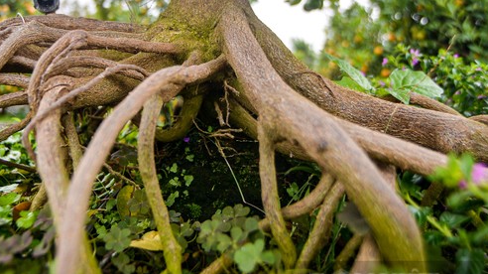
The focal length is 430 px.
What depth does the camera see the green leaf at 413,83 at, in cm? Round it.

The depth is 65 cm.

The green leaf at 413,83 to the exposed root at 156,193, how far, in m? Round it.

Best guess: 0.43 m.

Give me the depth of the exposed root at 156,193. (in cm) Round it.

I'd say 45 cm.

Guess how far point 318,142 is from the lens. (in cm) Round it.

It's roughly 41 cm from the lens.

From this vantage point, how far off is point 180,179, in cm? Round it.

It's roughly 62 cm from the lens.

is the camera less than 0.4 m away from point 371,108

No.

